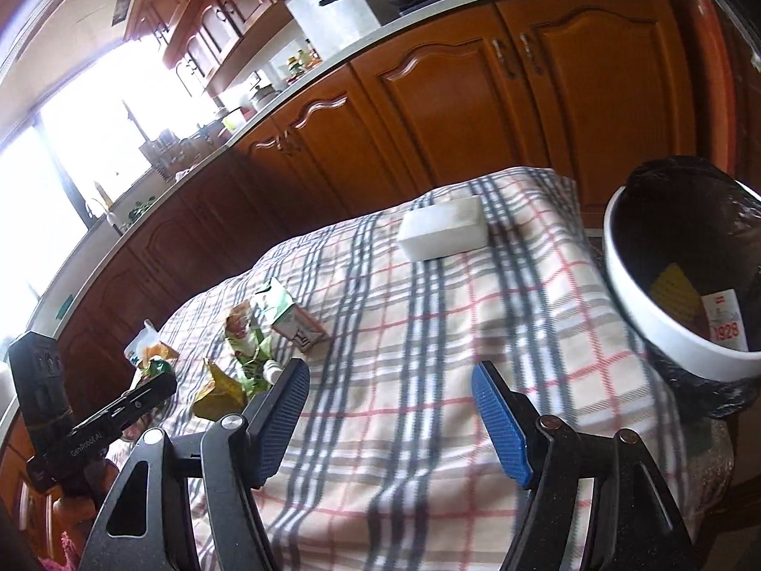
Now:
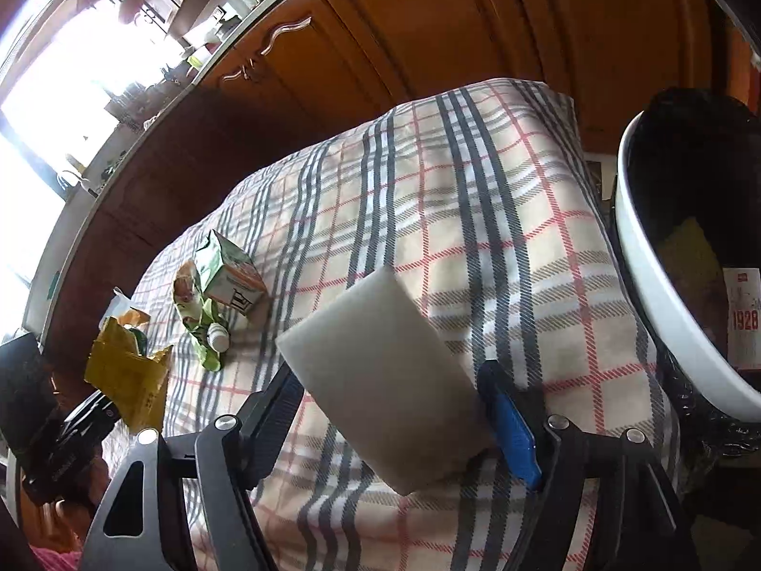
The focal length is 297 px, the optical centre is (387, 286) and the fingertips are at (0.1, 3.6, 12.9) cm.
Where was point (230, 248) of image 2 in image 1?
[289, 294]
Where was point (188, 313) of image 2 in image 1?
[239, 348]
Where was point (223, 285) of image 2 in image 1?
[291, 322]
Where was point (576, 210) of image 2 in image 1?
[578, 261]
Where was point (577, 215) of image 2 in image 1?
[579, 264]
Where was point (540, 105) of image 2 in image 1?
[549, 188]
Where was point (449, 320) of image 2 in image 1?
[491, 340]
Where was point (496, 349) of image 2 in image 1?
[528, 356]
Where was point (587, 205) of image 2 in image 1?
[586, 258]
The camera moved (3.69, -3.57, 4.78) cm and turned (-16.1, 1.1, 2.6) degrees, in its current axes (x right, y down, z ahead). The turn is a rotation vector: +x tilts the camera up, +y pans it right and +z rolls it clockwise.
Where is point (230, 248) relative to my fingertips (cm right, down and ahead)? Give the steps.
Match in image 1: (289, 294)
Lens distortion: too large to triangulate
Depth ~ 24.9 cm
Right of the camera ~ -14.8 cm
Down from the camera ~ -3.6 cm
From the fingertips = (right, down, depth) - fingertips = (-14.8, -3.6, 24.9) - (0.1, 3.6, 12.9) = (-14.9, -7.2, 12.0) cm
Between the fingers? no
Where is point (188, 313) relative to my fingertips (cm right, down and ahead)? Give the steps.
Match in image 1: (239, 348)
Lens distortion: too large to triangulate
Depth ~ 24.4 cm
Right of the camera ~ -19.7 cm
Down from the camera ~ 2.7 cm
From the fingertips = (right, down, depth) - fingertips = (-19.7, 2.7, 24.4) - (0.1, 3.6, 12.9) = (-19.8, -0.9, 11.5) cm
Between the fingers? no
